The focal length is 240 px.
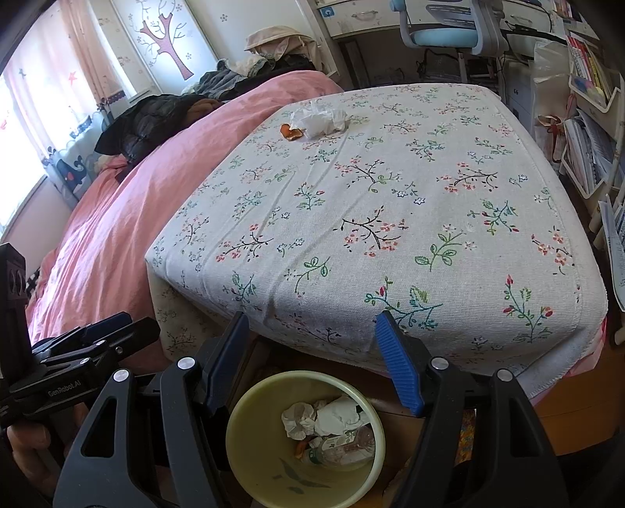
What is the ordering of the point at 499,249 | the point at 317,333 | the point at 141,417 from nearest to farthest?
the point at 141,417, the point at 499,249, the point at 317,333

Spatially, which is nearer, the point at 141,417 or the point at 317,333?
the point at 141,417

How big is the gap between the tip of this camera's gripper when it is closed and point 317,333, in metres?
0.063

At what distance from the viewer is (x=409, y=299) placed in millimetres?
131

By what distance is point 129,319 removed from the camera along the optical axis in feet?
0.600

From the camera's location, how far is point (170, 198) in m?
0.364

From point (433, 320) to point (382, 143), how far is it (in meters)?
0.224

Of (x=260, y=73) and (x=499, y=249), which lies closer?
(x=499, y=249)

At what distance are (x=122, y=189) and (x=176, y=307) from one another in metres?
0.556

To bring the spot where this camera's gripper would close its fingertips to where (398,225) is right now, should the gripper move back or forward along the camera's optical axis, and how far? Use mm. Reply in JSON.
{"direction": "forward", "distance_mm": 41}

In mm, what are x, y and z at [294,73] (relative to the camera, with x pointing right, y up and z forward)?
(-60, 644, 681)

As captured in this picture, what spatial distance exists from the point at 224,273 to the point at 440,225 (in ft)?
0.595

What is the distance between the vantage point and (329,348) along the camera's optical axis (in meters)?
0.214

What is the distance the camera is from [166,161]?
0.434 meters

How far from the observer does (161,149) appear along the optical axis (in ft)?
2.120

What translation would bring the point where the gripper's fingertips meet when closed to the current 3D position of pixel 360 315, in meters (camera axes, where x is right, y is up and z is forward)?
(0.030, -0.002, 0.016)

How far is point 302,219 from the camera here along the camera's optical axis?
0.705ft

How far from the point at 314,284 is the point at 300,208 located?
0.303 ft

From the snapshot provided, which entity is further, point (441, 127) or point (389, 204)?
point (441, 127)

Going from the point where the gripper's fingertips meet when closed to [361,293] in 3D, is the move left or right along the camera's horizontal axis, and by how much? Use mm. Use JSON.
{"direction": "right", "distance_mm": 30}

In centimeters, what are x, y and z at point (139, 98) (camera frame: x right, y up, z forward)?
(-126.2, 114.3, 114.6)

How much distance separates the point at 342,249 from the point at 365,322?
0.056 m

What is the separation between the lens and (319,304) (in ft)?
0.518

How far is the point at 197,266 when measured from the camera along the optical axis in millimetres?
227

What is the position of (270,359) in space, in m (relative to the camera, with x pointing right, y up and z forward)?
(-0.104, -0.275, 0.578)

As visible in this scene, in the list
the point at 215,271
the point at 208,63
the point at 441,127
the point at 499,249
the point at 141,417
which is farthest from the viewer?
the point at 208,63

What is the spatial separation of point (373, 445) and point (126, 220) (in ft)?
1.902
